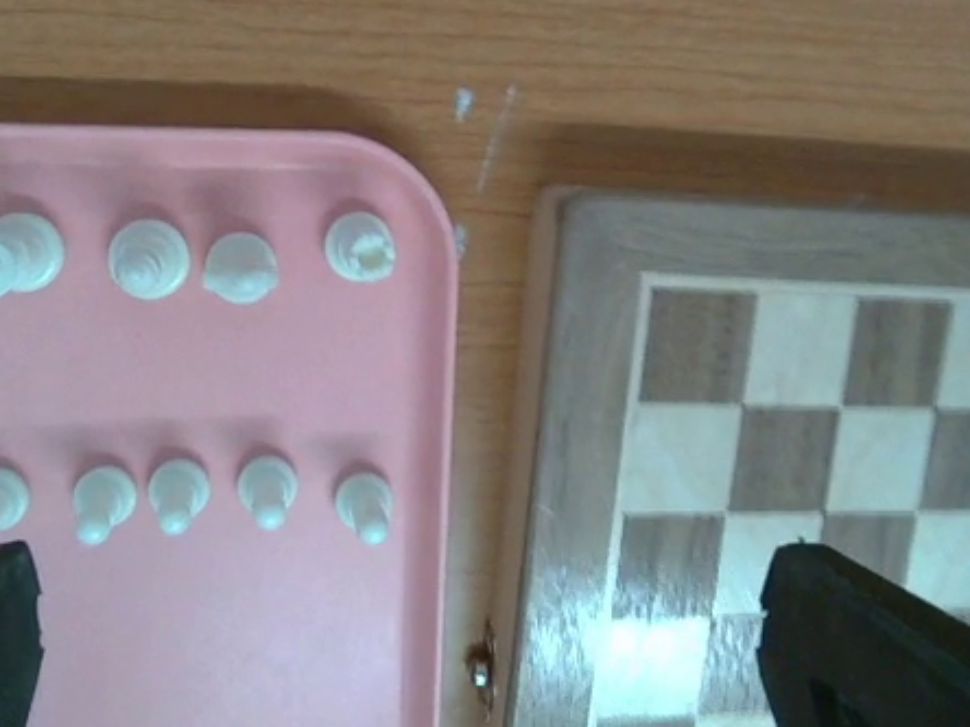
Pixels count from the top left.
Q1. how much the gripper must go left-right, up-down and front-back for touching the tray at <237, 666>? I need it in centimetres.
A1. left by 4.6, down by 12.4 and forward by 9.9

